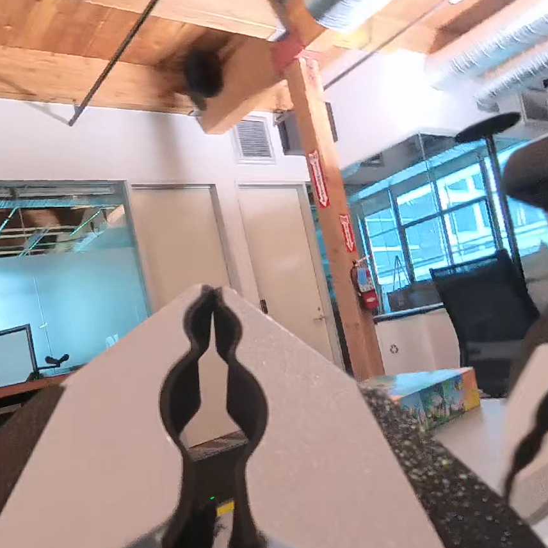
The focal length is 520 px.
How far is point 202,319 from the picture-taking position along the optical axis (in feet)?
0.397

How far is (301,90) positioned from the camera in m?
4.275

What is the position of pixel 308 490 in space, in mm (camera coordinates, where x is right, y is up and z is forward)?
(5, -33, 73)

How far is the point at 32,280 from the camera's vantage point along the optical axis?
3848 millimetres

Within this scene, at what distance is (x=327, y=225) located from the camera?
165.33 inches

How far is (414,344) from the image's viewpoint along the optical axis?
15.848 ft

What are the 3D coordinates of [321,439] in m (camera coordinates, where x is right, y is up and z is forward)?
(0.007, -0.028, 0.083)

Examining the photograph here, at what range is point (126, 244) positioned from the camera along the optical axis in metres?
4.508

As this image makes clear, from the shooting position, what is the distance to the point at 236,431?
462.0 cm

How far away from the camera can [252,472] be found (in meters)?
0.075

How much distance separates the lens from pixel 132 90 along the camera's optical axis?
469.1 cm

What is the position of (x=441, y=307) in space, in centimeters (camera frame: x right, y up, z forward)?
(148.0, -37.1, 493.4)
